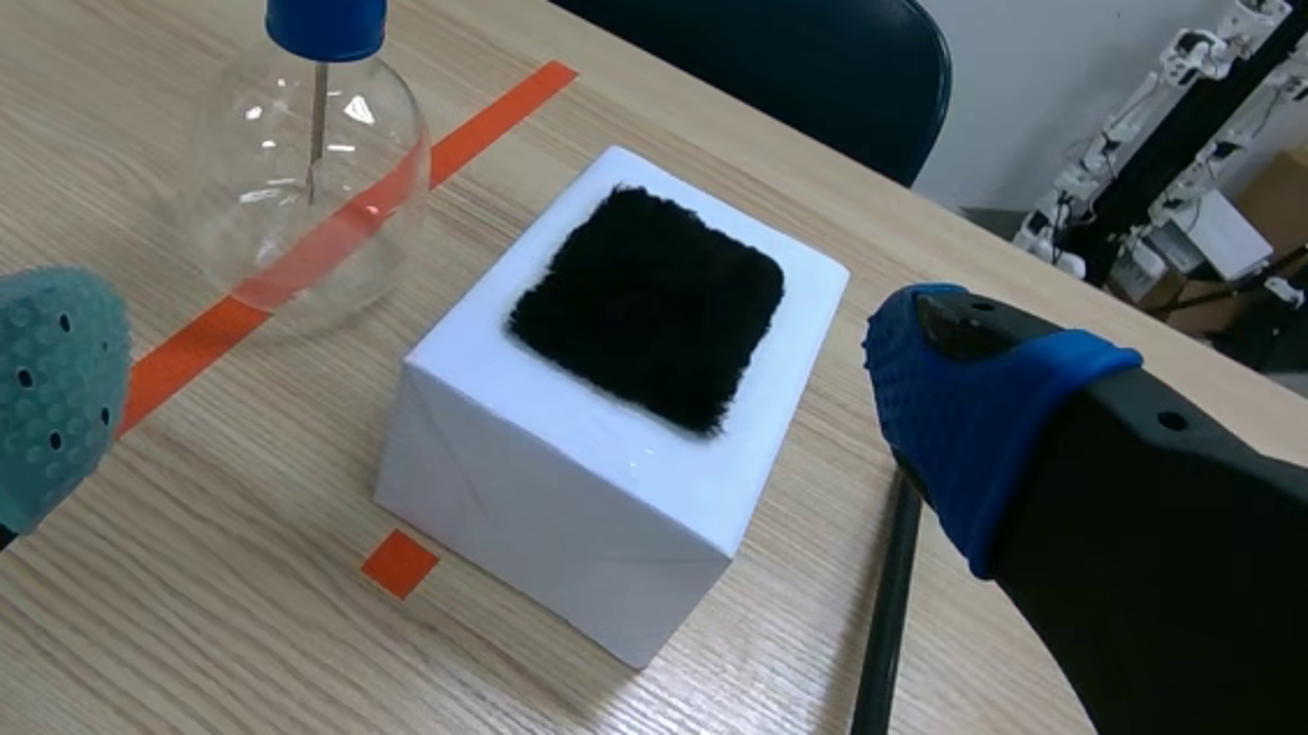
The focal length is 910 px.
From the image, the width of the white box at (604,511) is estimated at 0.110 meters.
